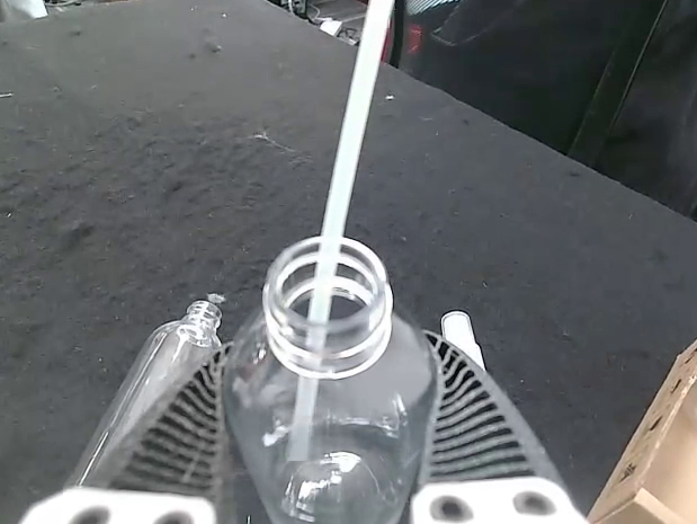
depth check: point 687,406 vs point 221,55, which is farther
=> point 221,55
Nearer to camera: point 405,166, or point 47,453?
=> point 47,453
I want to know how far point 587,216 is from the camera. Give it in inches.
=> 15.9
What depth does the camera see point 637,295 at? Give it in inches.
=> 13.7
